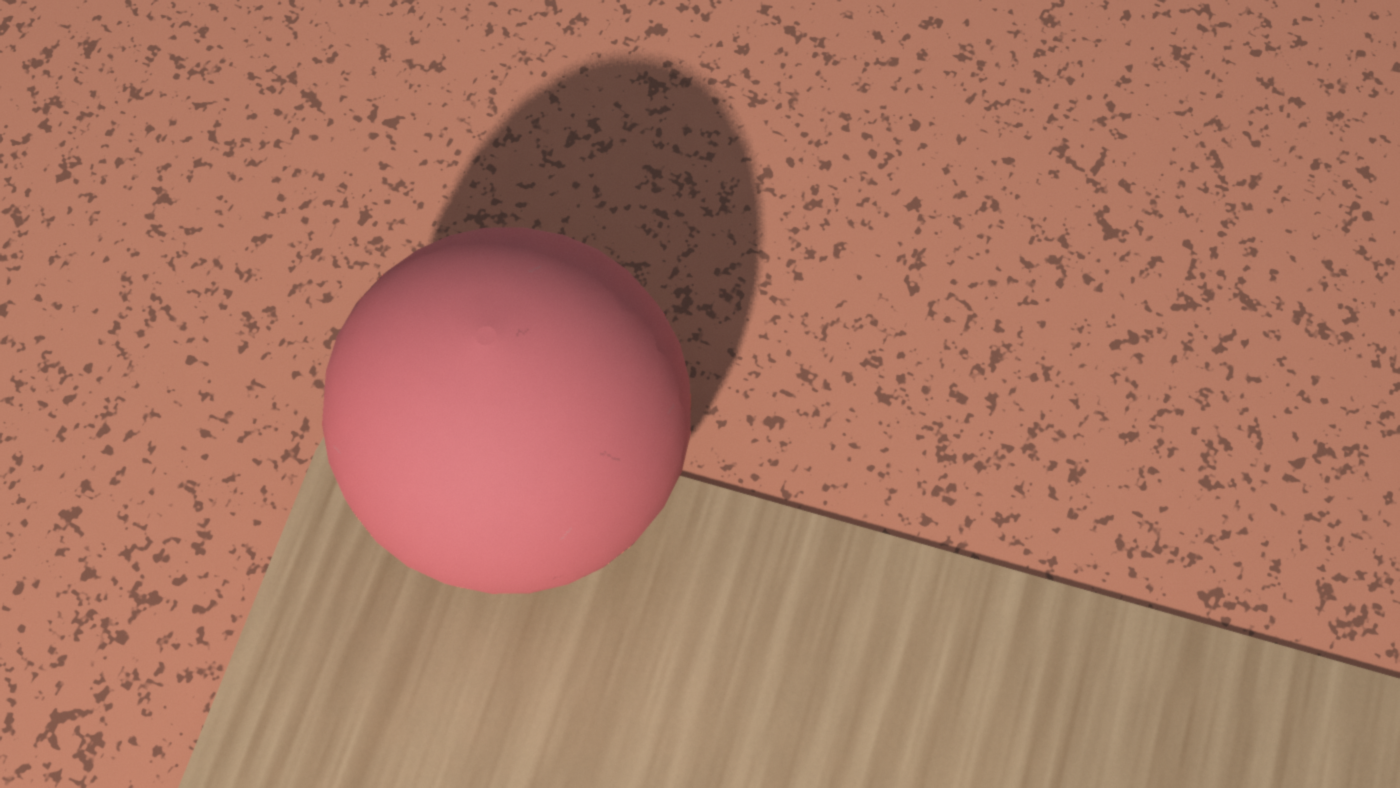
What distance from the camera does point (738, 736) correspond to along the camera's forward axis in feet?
0.956

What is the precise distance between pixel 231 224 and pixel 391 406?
0.290ft

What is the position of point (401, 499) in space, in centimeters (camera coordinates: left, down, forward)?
(4.3, 1.5, 26.0)

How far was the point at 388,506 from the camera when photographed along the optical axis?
26.3cm

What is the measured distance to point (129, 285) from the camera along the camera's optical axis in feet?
1.065

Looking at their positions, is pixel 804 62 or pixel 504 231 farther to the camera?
pixel 804 62

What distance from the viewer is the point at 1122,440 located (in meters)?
0.311

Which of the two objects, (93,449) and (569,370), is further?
(93,449)

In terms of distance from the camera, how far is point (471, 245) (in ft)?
0.882

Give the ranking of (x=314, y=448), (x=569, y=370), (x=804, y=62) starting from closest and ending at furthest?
(x=569, y=370) < (x=314, y=448) < (x=804, y=62)

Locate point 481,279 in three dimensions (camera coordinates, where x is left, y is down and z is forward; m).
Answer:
(0.031, -0.016, 0.261)

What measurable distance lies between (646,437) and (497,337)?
0.088 feet

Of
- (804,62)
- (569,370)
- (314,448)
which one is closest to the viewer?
(569,370)

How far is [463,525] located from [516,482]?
0.011 m

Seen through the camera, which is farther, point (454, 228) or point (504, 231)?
point (454, 228)

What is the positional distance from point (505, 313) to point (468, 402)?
0.55 inches

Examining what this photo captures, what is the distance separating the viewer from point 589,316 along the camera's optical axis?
26.2cm

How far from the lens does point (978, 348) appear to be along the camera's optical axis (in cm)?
31.7

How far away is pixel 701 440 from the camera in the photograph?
312 mm

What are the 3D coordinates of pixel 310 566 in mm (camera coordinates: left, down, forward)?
(65, 29, 303)

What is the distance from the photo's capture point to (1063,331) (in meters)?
0.318

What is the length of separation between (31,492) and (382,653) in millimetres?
68

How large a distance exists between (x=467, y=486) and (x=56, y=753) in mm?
92
